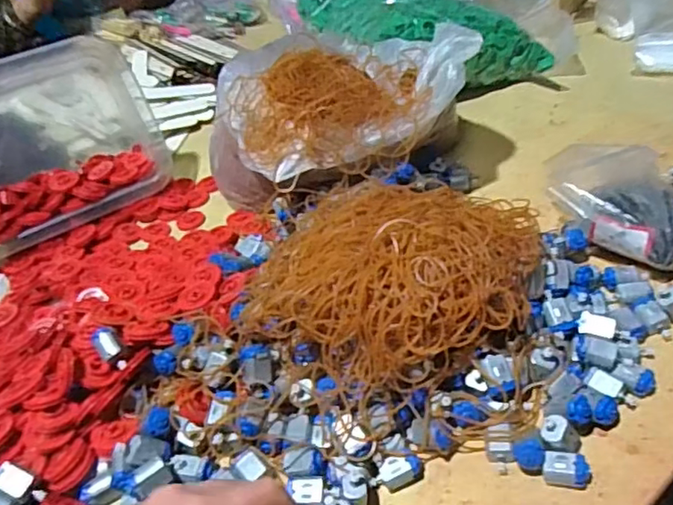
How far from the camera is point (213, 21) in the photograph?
1.070m

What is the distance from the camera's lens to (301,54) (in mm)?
621

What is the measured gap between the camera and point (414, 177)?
578 millimetres

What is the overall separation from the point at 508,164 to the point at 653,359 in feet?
0.945

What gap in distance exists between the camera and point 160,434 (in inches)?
17.06

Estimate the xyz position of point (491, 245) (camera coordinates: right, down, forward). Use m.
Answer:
(0.111, -0.005, 0.417)

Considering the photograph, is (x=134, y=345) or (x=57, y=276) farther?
(x=57, y=276)

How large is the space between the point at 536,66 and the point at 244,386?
56.3 cm

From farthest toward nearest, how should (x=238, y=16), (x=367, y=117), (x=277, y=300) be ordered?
(x=238, y=16), (x=367, y=117), (x=277, y=300)

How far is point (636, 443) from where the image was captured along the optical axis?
0.381 meters

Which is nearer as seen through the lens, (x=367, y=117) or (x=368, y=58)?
(x=367, y=117)

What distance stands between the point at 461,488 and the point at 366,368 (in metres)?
0.099

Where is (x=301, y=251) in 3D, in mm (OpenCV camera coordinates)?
(-26, -1, 465)

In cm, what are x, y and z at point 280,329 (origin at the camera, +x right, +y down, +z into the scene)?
(-4.1, 5.7, 44.7)

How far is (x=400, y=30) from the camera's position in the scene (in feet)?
2.255

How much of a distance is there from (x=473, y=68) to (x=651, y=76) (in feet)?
0.840

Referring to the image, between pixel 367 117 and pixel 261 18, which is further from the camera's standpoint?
pixel 261 18

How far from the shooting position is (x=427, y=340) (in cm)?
39.0

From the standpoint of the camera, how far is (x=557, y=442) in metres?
0.373

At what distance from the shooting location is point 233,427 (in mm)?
428

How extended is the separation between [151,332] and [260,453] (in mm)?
127

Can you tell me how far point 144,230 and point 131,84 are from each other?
0.536 feet

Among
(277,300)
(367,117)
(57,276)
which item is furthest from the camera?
(57,276)
